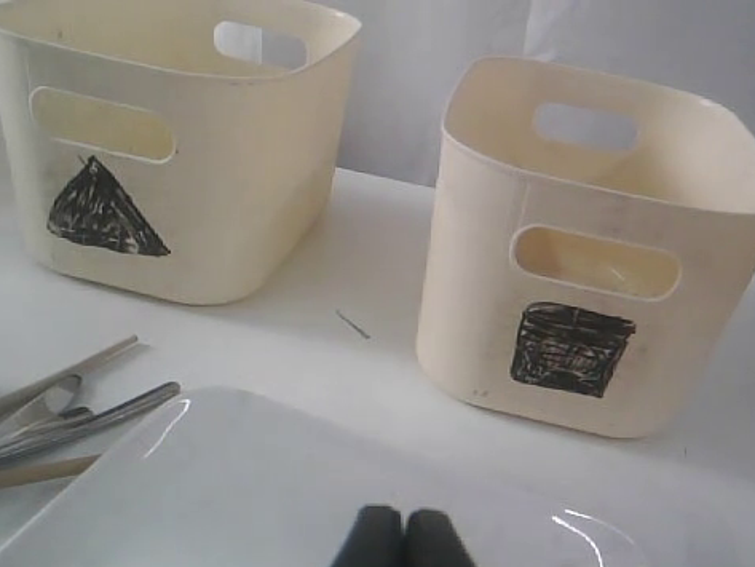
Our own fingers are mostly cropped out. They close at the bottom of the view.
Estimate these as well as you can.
Q1. How far must the arm move sideways so the gripper is aligned with the plate seen at (136,561)?
A1. Left: 11.1 cm

